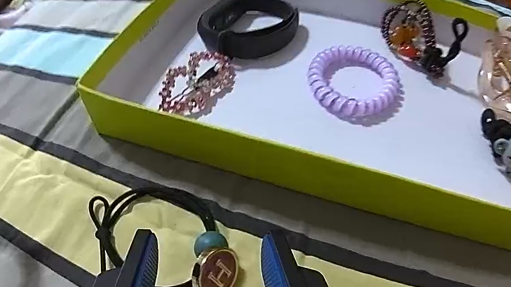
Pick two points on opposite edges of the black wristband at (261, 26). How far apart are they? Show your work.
True size ≈ 6.1 cm
Endpoints: (197, 26), (298, 26)
Size in pixels = 298 − 197 = 101 px
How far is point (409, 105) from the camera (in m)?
0.171
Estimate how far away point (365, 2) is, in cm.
21.1
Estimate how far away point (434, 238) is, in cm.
12.7
